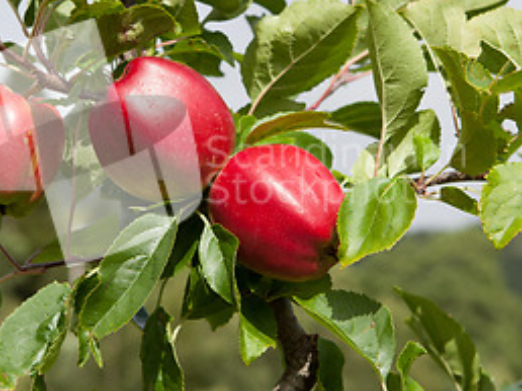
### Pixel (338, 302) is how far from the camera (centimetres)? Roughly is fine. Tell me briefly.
64 cm or so.

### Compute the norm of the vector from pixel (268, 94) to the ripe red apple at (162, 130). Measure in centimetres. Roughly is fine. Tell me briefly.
Just about 11 cm.

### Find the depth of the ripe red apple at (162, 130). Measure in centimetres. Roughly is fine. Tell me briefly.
63 cm from the camera.

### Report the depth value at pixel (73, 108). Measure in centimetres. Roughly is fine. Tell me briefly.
About 67 cm.

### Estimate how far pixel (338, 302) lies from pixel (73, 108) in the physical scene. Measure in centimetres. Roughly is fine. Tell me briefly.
Estimated: 16 cm.

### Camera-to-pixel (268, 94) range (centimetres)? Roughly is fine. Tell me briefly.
It's roughly 72 cm from the lens.

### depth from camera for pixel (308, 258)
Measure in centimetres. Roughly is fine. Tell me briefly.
63 cm or so.

